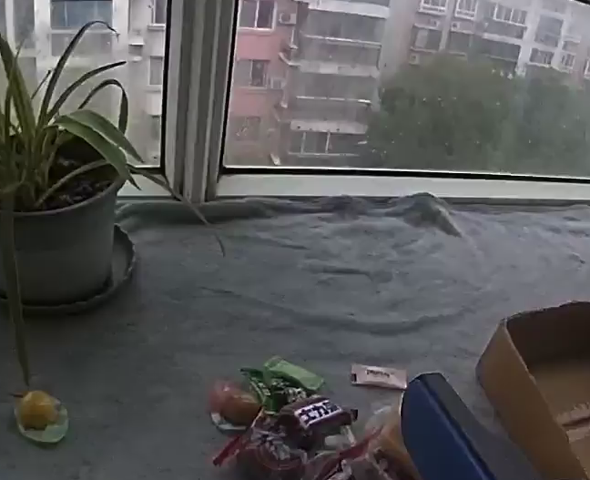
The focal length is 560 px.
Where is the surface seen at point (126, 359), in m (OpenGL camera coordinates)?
(-0.136, -0.099, -0.437)

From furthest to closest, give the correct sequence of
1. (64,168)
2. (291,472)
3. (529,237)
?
1. (529,237)
2. (64,168)
3. (291,472)

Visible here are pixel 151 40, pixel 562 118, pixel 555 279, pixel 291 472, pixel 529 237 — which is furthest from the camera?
pixel 562 118

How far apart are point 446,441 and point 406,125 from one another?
0.652 m

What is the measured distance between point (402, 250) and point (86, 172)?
360 mm

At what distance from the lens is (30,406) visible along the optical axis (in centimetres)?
36.1

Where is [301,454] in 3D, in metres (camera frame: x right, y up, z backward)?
(0.008, -0.144, -0.358)

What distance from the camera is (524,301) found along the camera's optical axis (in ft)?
1.954

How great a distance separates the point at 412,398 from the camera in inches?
4.43

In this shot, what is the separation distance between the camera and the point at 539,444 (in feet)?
1.282

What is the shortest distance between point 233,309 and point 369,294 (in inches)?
5.57

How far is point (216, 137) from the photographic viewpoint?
60.5 cm

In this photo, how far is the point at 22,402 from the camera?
0.364m

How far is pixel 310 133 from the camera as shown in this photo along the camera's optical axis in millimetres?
682

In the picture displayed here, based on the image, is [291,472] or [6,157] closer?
[291,472]

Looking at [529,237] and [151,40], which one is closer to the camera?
[151,40]

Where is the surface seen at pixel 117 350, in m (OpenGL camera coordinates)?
(-0.145, -0.093, -0.443)

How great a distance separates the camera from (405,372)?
480 mm

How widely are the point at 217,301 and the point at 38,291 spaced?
16.4 centimetres

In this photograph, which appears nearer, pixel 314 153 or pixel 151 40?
pixel 151 40

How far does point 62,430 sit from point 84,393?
0.133ft

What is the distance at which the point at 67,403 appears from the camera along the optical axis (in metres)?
0.389

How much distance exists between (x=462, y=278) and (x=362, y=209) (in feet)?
0.507
